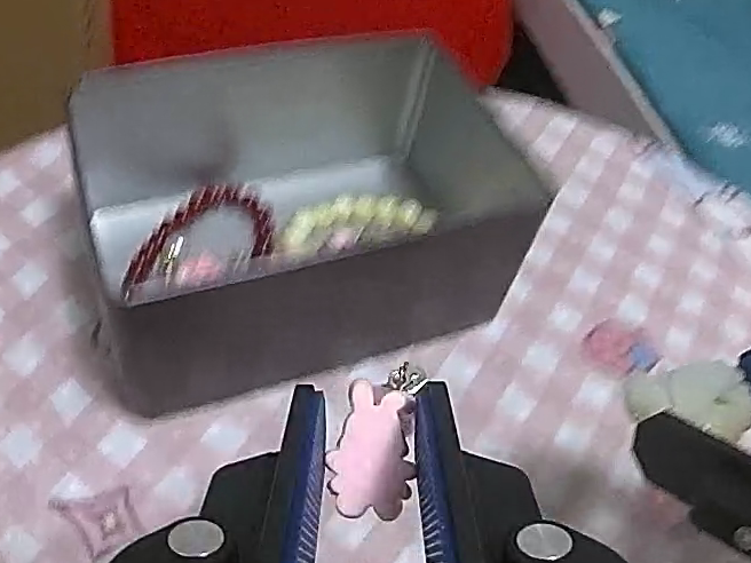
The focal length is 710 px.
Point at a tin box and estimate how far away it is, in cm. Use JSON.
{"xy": [326, 287], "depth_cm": 20.3}
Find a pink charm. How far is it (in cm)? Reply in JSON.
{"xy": [368, 459], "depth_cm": 12.3}
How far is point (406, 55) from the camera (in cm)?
27.8
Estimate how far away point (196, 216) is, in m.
0.277
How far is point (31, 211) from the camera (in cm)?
26.7
